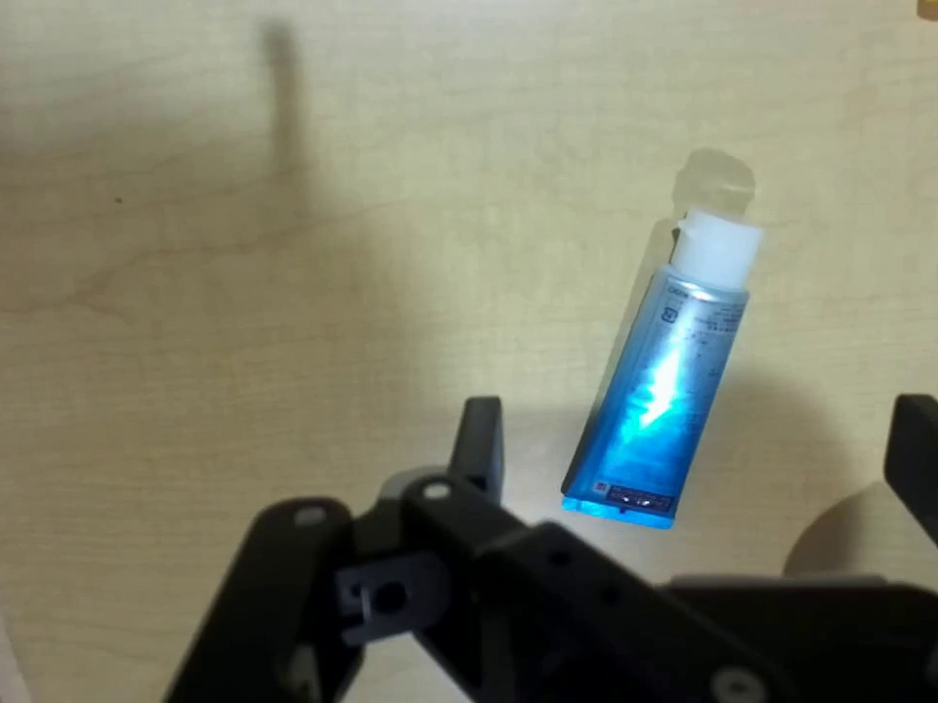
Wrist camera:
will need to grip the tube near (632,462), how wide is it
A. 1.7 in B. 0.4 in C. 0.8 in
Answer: A
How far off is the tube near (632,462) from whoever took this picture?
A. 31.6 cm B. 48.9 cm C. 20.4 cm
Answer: A
